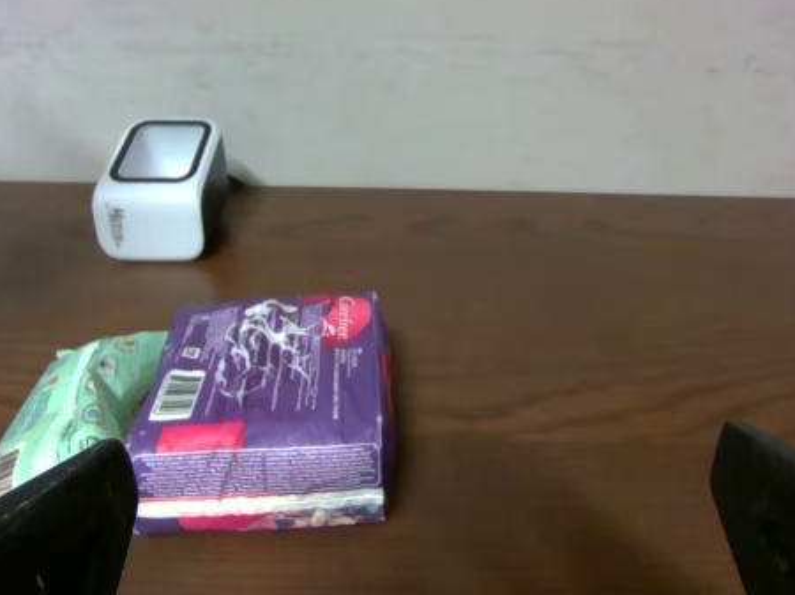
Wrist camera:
Prompt: Is the purple pack narrow enough for a 7 in grip?
Response: yes

Prompt: which way must the purple pack travel sideways to end up centred in the photo?
Response: right

